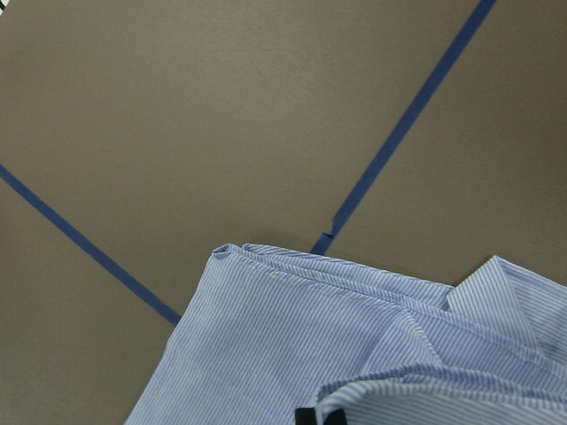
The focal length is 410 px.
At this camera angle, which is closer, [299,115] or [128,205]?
[299,115]

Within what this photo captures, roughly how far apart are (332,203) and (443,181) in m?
0.08

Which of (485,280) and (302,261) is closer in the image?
(485,280)

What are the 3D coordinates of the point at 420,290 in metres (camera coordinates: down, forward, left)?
(0.055, 0.284, -0.094)

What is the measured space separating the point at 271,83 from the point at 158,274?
0.598 feet

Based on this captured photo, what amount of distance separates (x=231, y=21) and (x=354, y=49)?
0.358 ft

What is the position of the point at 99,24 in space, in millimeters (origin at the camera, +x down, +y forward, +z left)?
(-175, 382, 173)

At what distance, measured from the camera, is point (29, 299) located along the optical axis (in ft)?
1.22

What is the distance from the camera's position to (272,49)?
1.097ft

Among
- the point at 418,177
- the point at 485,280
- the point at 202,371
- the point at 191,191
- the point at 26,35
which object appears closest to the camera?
the point at 485,280

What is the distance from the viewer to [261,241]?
1.049 feet

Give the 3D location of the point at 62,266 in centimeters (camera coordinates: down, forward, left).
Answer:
(5.0, 36.5, 19.8)

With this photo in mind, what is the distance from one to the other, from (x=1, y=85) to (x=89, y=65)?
103mm

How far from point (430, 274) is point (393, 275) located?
0.03 metres

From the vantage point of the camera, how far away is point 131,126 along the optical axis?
36.2 centimetres

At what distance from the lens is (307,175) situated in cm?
31.6

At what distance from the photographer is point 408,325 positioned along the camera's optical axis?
0.28m

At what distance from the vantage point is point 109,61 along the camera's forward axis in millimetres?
375

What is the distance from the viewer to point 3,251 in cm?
38.4

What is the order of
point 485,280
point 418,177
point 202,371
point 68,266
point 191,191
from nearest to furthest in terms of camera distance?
point 485,280 < point 418,177 < point 202,371 < point 191,191 < point 68,266

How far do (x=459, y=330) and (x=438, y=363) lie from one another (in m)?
0.03

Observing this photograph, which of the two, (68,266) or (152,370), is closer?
(152,370)

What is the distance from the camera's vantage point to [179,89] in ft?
1.16
